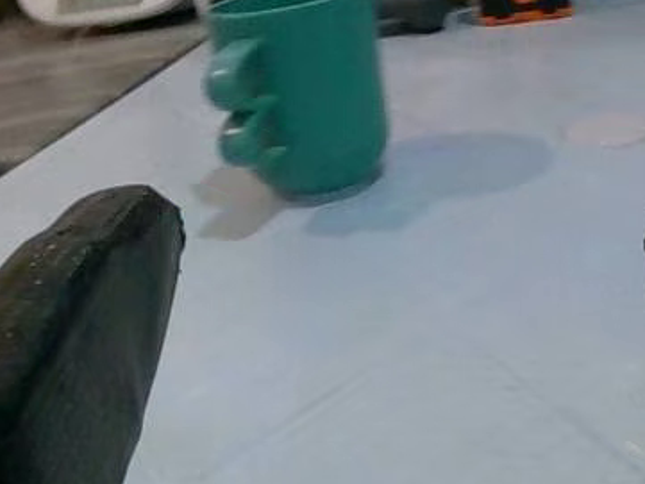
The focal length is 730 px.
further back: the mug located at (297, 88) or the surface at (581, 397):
the mug located at (297, 88)
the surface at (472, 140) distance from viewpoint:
39.3 centimetres
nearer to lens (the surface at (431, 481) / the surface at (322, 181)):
the surface at (431, 481)
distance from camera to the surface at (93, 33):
91.0 centimetres
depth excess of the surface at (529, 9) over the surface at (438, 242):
30.0 centimetres
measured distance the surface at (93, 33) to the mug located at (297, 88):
67.9 centimetres
